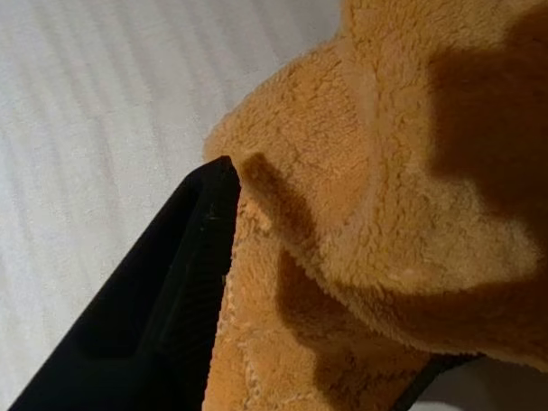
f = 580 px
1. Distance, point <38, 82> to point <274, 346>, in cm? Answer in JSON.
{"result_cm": 11.4}
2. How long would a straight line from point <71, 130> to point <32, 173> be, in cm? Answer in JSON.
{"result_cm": 2.0}
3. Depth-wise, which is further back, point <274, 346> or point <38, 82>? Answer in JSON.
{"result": "point <38, 82>"}
